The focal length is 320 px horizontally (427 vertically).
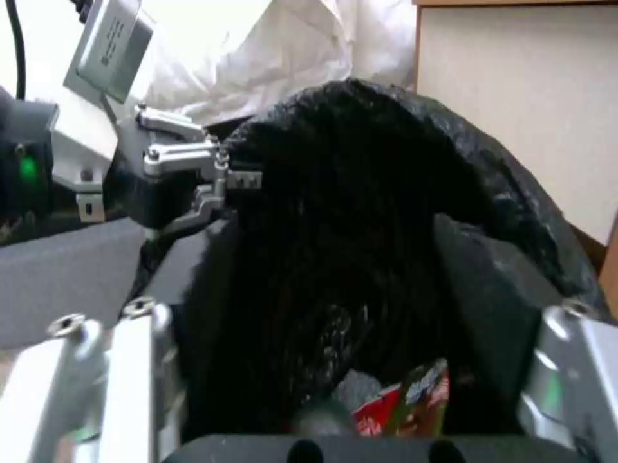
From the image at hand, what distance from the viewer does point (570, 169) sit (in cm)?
29.8

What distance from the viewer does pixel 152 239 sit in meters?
0.197

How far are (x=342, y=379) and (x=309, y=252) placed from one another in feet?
0.396

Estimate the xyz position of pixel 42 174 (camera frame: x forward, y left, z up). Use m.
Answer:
(0.165, 0.141, 0.024)

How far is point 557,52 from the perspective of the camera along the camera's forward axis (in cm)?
28.2

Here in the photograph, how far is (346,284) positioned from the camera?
0.319 m

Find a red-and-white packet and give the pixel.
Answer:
(412, 402)

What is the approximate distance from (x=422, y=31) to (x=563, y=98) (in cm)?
26.0

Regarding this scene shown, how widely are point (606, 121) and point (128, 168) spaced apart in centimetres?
36.0

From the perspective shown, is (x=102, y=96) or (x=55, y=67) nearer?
(x=102, y=96)

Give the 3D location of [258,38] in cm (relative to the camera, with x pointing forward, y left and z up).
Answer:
(48.4, 7.7, 22.7)

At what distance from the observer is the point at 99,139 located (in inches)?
6.89

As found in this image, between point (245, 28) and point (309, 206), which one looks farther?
point (245, 28)

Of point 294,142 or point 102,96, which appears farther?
point 294,142

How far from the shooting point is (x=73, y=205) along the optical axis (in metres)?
0.177

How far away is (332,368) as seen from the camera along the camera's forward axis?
33.8 cm

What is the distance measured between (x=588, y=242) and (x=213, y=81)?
0.531 metres

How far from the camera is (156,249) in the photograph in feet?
0.656
